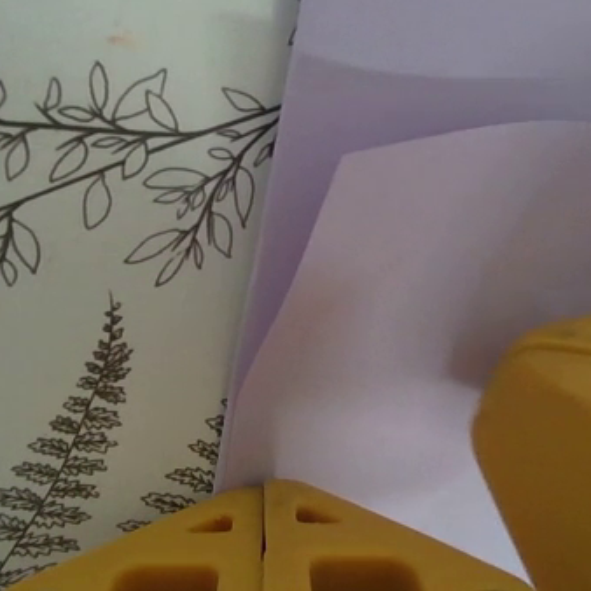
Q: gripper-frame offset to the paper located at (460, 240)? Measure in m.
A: 0.024 to the right, 0.038 up, 0.009 forward
